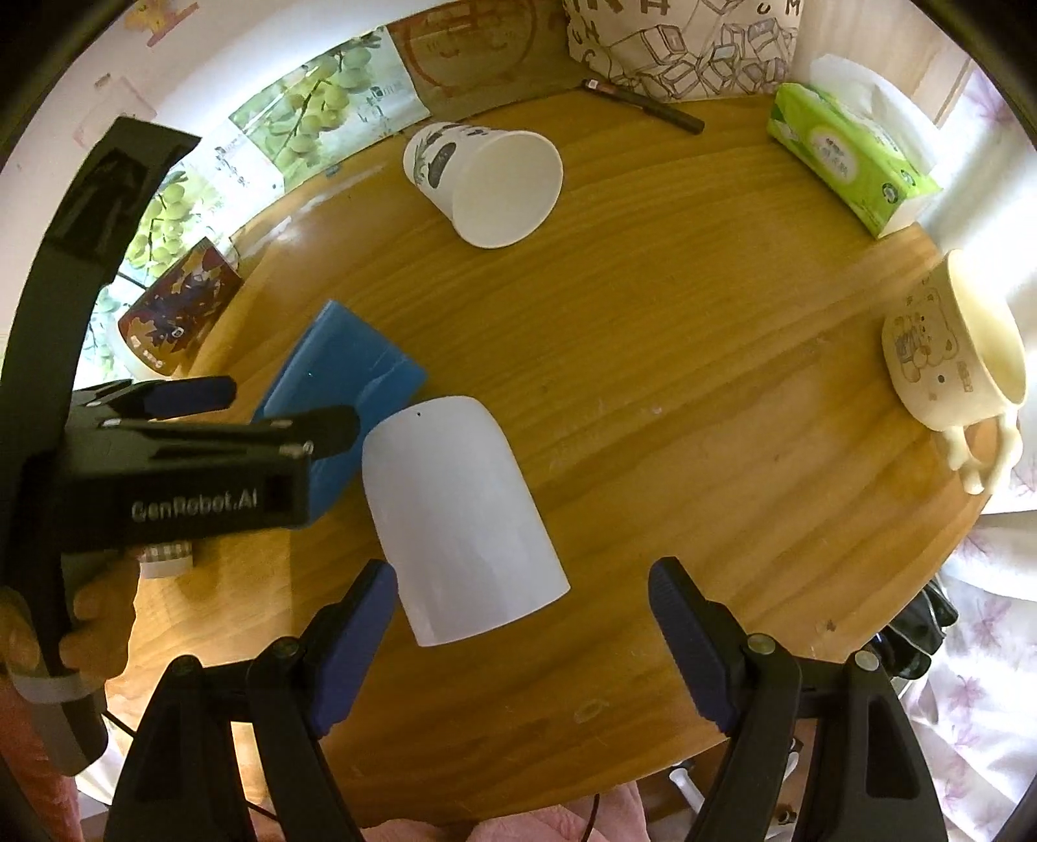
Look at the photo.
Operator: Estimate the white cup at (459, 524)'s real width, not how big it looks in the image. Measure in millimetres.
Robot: 62 millimetres
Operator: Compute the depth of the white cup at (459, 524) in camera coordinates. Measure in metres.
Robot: 0.136 metres
